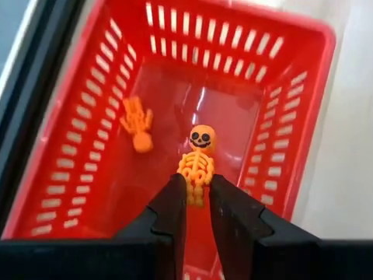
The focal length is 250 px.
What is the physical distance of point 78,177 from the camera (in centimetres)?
14.0

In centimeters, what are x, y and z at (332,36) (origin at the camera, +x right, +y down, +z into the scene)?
(6.5, -4.6, 11.4)

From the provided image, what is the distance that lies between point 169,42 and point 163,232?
0.123m

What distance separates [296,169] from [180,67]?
3.95 inches

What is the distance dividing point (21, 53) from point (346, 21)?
21.8 cm

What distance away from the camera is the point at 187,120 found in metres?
0.165

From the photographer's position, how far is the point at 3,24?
3.345 ft

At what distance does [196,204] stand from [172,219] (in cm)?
3.7

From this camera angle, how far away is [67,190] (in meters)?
0.134

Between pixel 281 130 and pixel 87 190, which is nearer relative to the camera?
pixel 281 130

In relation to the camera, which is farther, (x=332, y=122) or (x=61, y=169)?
(x=332, y=122)

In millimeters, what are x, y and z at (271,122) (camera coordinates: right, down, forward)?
(48, -10, 147)

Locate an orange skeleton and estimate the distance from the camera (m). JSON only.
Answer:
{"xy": [196, 162], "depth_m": 0.106}

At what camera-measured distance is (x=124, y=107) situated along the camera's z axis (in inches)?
6.32

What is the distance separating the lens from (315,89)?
11.1 cm

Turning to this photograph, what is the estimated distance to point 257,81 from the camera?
0.161 m

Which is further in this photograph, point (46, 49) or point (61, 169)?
point (46, 49)

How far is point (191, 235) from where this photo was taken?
0.511 feet
